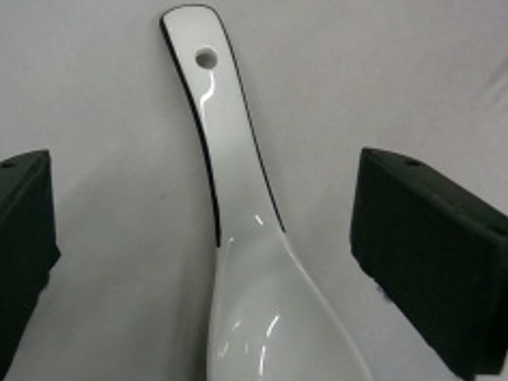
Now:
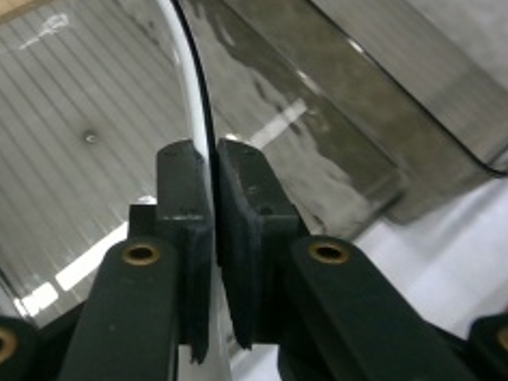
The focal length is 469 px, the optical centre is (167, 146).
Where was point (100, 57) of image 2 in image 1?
out of view
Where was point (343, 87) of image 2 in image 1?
out of view
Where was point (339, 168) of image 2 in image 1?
out of view
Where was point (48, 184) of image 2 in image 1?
out of view
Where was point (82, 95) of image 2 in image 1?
out of view
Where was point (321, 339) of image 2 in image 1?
on the gripper
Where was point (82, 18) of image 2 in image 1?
out of view
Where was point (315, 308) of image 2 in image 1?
on the gripper
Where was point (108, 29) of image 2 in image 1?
out of view
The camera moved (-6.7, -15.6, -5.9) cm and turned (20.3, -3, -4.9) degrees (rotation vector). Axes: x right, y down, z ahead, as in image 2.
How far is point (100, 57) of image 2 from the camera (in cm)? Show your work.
Same point in image 1: out of view, so can't triangulate
Depth: about 29.7 cm
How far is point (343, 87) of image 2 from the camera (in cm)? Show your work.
Same point in image 1: out of view, so can't triangulate
Depth: about 24.2 cm
